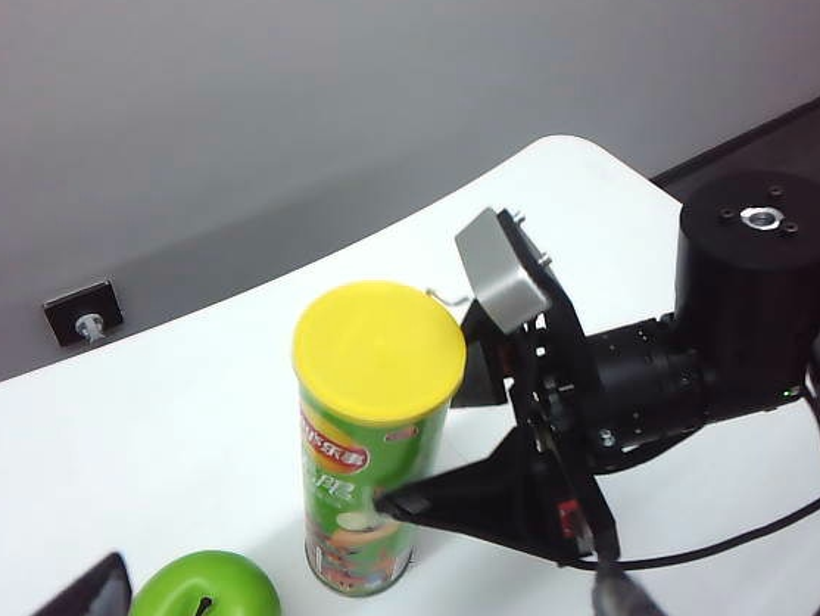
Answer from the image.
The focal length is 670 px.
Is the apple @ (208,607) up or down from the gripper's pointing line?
Go down.

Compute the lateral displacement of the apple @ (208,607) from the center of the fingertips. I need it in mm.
Around 101mm left.

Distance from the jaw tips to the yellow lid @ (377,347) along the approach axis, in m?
0.162m forward.

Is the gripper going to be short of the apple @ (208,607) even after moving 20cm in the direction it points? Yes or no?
no

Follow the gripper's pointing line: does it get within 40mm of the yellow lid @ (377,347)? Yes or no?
no

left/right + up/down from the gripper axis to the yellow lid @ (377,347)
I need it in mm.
Go 10mm left and 62mm down.

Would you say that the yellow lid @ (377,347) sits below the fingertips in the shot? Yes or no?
No.

